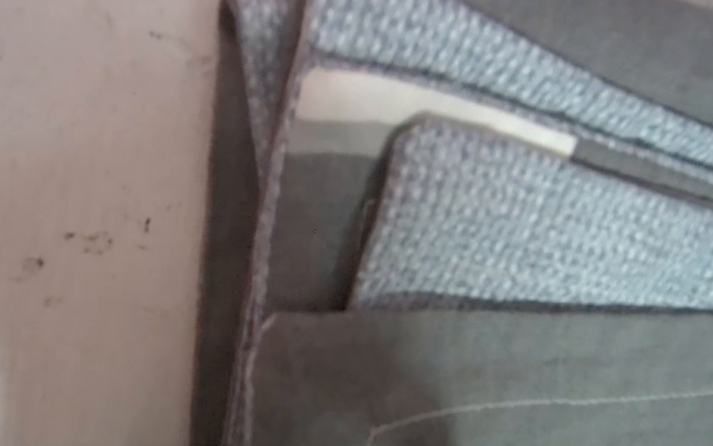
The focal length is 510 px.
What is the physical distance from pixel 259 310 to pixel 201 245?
1.5 centimetres

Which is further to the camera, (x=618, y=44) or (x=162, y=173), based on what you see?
(x=618, y=44)

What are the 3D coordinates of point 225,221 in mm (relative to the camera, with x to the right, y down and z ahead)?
(-24, 0, 91)

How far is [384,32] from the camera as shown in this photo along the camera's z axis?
0.09 metres

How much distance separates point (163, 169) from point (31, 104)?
0.02 meters

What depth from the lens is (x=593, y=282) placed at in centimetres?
11.2

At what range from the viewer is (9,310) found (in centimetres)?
8.0

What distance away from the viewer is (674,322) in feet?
0.40

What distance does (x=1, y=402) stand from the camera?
0.08 m

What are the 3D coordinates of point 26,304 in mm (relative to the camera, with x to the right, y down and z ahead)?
(-57, 13, 81)

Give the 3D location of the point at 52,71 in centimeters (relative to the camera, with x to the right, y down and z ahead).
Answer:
(-4.9, -2.3, 7.6)

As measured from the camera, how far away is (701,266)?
0.12 meters

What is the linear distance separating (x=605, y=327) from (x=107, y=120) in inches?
4.20

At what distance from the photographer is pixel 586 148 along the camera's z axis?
10.8cm

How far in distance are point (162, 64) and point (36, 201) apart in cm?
3.0

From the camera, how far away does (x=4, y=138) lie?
0.07 m

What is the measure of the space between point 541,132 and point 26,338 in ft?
0.33

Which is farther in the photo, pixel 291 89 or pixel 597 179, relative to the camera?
pixel 597 179

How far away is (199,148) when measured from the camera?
0.09m

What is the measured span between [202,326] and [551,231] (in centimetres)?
7.0
